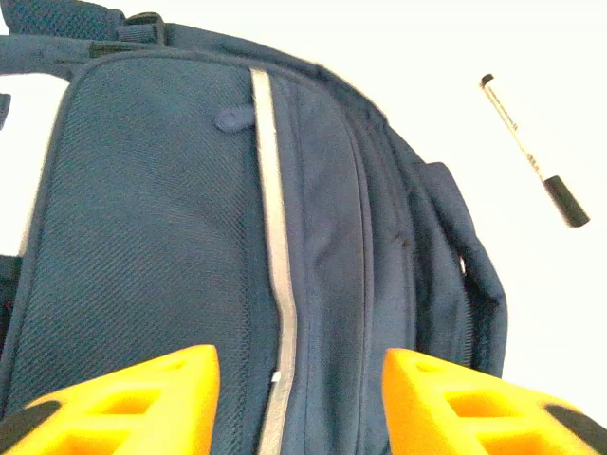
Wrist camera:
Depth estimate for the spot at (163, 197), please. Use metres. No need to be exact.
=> 0.19 m
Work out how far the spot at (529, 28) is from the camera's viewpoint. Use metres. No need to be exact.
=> 0.34 m
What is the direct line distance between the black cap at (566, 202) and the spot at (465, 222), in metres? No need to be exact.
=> 0.13 m
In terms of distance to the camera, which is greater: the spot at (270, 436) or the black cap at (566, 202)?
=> The black cap at (566, 202)
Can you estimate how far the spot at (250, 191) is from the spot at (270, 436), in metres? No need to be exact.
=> 0.11 m
